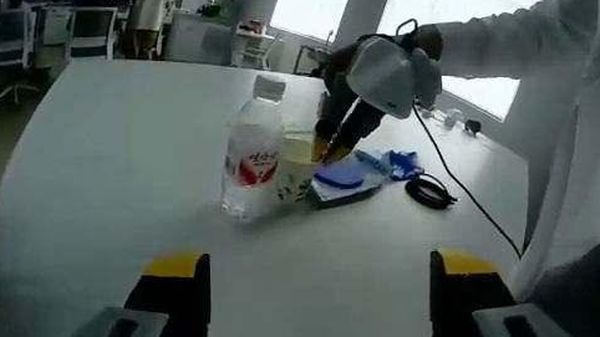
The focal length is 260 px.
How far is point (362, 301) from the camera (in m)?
0.24
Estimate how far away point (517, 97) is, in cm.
185.7
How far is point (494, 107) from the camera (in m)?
2.07
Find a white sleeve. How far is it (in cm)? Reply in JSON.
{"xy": [507, 44], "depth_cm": 27.7}
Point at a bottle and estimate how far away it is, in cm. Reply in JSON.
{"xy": [255, 129], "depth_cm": 25.8}
